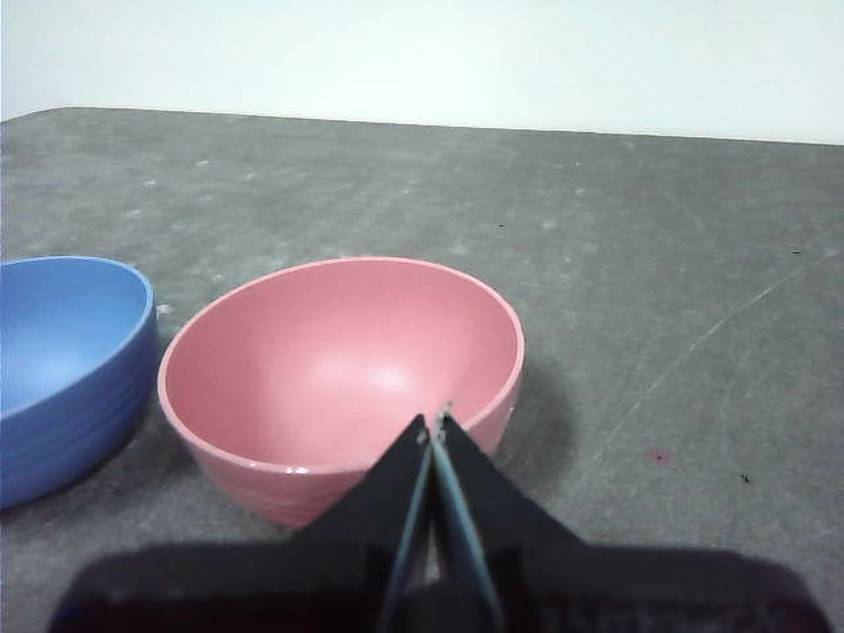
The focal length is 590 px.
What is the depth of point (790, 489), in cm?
27.0
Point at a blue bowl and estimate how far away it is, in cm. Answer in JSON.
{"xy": [66, 364], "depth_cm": 33.4}
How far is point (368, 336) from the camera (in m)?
0.323
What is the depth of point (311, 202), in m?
0.578
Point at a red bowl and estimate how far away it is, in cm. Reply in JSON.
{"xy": [335, 375], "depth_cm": 31.9}
